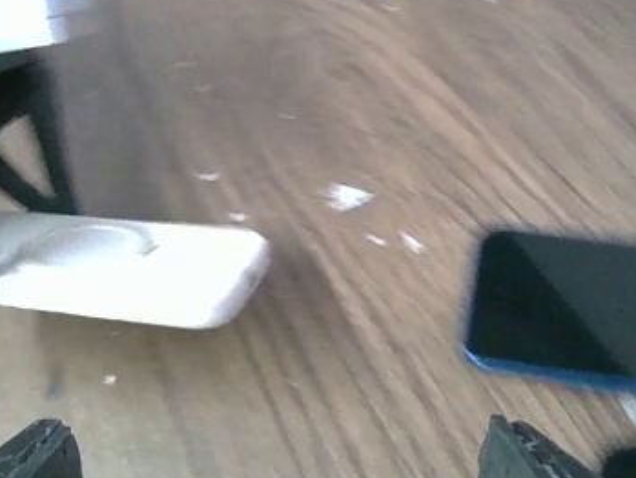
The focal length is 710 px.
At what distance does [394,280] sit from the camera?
340 millimetres

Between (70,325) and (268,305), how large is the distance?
10.0 centimetres

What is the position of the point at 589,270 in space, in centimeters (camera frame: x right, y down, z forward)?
(12.0, 1.4, 32.3)

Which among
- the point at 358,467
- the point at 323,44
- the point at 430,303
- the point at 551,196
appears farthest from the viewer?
the point at 323,44

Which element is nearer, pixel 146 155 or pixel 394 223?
pixel 394 223

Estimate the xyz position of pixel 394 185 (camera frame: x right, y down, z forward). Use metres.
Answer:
(0.039, -0.028, 0.369)

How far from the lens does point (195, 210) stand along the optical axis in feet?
1.234

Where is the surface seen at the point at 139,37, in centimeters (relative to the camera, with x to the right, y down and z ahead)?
(-11.9, -13.4, 46.0)

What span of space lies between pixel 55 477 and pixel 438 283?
266 millimetres

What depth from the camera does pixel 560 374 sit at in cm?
30.0

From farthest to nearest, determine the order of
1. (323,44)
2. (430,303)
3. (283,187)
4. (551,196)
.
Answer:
(323,44) → (283,187) → (551,196) → (430,303)

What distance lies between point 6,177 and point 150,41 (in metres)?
0.159

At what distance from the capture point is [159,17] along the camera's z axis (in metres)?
0.469

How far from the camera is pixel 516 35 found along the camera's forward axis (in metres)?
0.417

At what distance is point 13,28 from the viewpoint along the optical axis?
0.813ft

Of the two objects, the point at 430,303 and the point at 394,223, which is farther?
the point at 394,223

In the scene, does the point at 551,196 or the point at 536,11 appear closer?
the point at 551,196

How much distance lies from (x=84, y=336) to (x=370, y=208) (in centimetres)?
15.6

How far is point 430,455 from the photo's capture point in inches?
11.60

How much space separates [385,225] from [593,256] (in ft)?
0.314

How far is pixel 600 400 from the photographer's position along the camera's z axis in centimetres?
29.9

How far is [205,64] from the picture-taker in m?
0.437

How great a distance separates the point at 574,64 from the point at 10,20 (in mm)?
296
